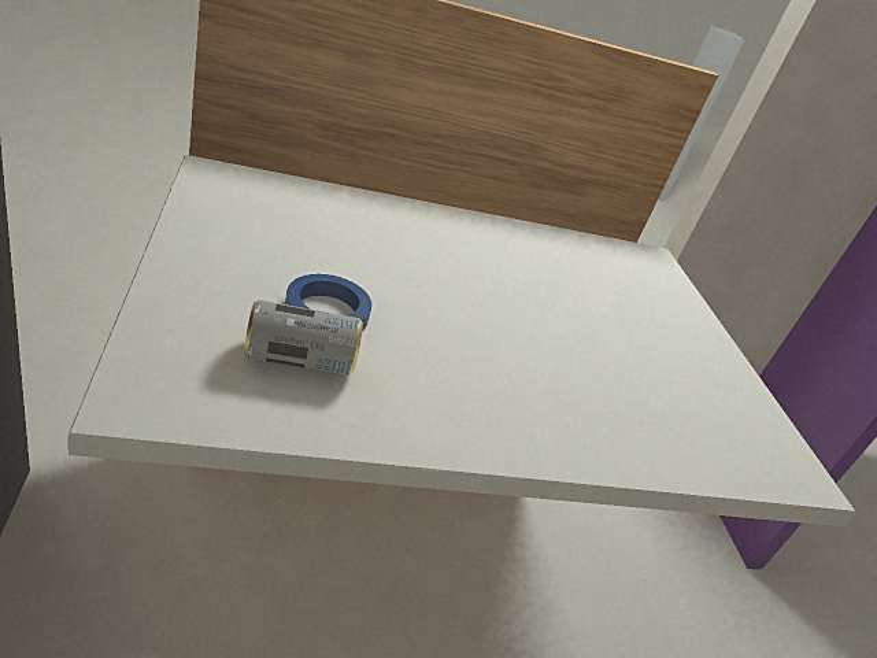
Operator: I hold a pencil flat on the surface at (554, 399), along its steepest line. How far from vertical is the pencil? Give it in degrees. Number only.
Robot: 90
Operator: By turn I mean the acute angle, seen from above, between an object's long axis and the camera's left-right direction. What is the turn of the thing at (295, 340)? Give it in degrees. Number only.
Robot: 3
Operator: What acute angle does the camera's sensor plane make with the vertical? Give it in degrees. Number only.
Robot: 34
